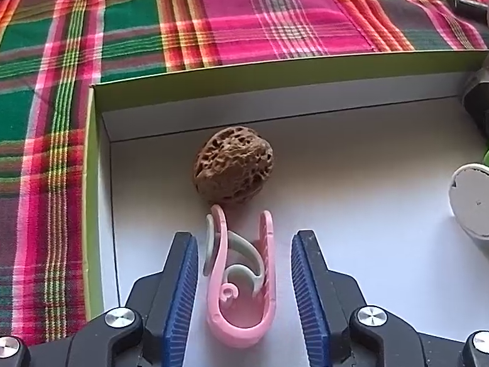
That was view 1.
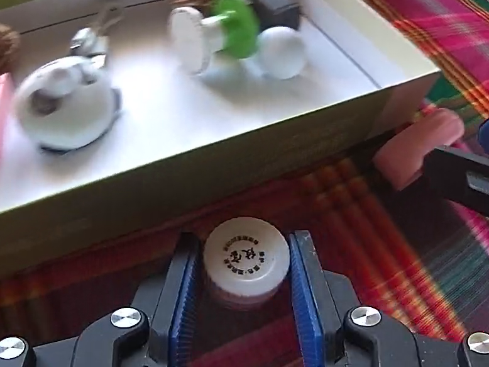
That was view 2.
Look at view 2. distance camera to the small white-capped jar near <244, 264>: 0.111 meters.
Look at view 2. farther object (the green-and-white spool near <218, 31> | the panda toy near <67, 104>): The green-and-white spool.
